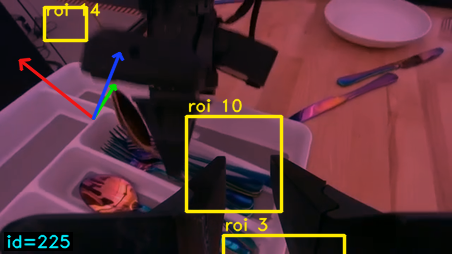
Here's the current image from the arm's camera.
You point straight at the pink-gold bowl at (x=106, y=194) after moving 14 cm to the left and 9 cm down.
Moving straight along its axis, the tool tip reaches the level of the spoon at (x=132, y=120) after 11 cm.
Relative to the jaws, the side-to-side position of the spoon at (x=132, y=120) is 10 cm to the left.
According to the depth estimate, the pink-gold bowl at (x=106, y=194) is 24 cm from the camera.
